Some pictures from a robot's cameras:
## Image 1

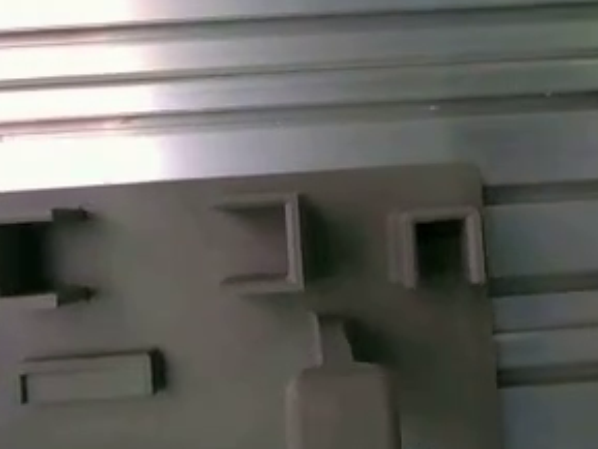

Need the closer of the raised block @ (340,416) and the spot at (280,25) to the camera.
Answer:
raised block @ (340,416)
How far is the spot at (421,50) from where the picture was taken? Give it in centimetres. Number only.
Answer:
35.5
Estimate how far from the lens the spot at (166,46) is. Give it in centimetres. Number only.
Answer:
35.7
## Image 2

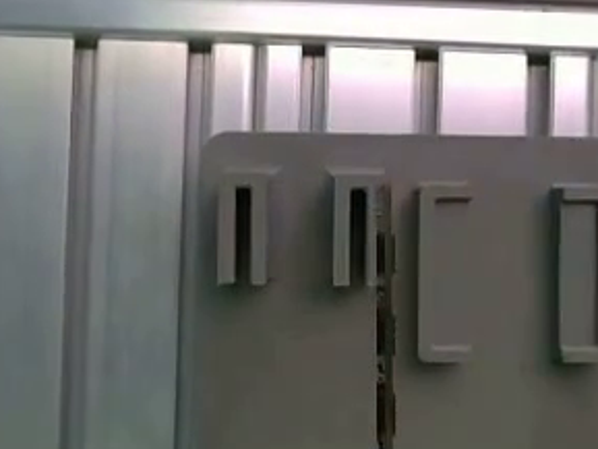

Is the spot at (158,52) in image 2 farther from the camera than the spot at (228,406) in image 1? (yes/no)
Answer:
No
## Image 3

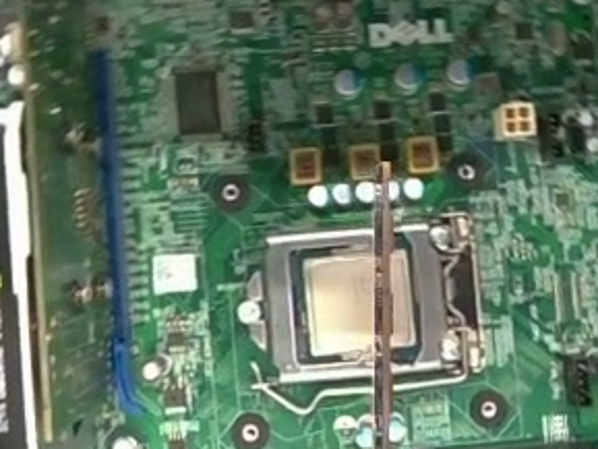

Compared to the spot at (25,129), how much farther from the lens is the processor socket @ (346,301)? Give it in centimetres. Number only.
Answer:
6.4
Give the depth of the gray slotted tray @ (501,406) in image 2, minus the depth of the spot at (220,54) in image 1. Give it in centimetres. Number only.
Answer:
-7.6
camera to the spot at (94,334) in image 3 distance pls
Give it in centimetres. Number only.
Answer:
22.7
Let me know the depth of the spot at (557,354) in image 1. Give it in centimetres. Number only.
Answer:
35.7
